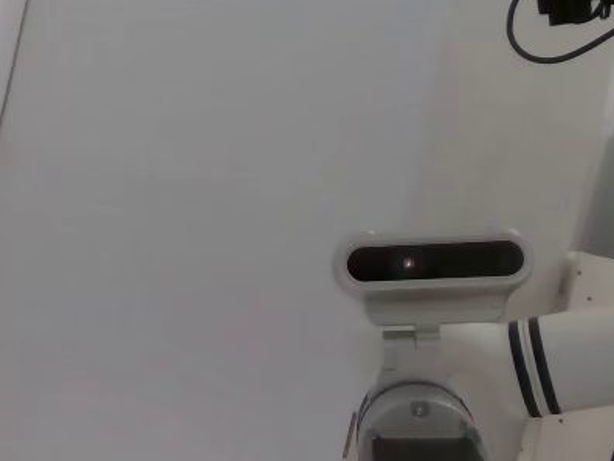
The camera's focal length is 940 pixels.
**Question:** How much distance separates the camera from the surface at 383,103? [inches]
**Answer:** 32.5 in.

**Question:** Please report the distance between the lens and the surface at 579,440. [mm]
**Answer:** 1839 mm.

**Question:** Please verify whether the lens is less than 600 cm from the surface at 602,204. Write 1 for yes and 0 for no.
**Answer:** 1

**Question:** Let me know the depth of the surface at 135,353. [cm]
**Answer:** 83.0 cm.

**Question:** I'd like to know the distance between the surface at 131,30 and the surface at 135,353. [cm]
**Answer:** 29.3 cm.

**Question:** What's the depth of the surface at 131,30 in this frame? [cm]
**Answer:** 85.3 cm.

